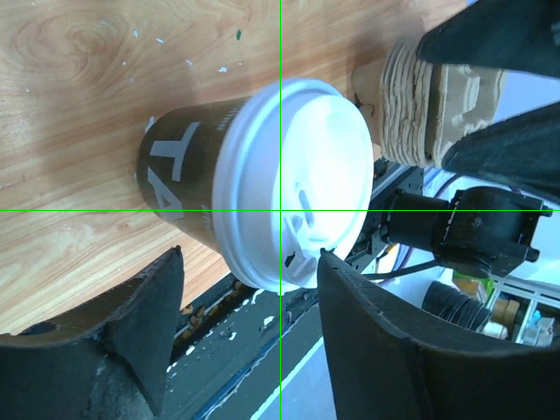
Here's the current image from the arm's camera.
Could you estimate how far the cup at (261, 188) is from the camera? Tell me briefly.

129 millimetres.

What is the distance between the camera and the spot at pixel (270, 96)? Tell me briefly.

The spot at pixel (270, 96) sits about 133 millimetres away.

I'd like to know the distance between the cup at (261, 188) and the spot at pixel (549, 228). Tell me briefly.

The distance is about 352 millimetres.

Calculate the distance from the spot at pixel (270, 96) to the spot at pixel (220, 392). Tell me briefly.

Around 252 millimetres, point to point.

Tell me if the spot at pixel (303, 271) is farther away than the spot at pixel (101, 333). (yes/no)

Yes.

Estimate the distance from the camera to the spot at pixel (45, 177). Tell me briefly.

Estimated at 165 millimetres.

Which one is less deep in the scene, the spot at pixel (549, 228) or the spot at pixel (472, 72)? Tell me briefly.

The spot at pixel (472, 72) is closest.

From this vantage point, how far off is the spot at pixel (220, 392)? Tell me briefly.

297 millimetres, roughly.

